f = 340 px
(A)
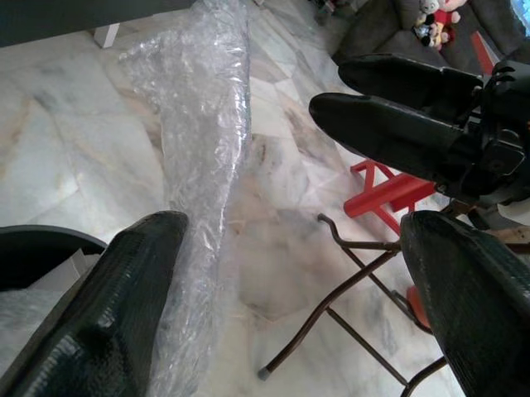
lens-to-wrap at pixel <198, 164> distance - 114 mm
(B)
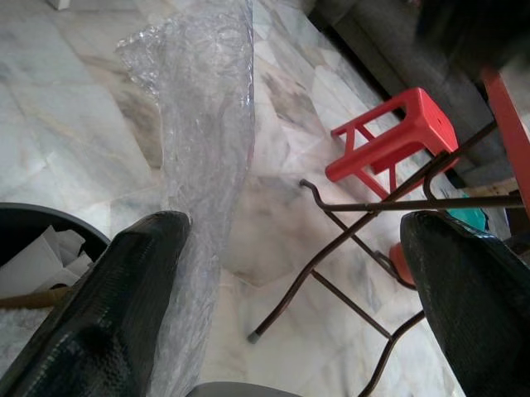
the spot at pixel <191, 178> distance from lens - 116 mm
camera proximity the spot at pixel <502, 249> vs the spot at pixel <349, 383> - the spot at pixel <502, 249>
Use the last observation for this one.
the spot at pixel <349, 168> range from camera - 1291 mm
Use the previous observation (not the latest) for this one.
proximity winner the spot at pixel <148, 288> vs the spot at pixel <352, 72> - the spot at pixel <148, 288>
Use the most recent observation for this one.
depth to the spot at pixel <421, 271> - 90 mm
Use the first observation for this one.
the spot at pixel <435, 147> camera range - 138 mm
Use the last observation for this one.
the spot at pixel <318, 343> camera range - 1027 mm
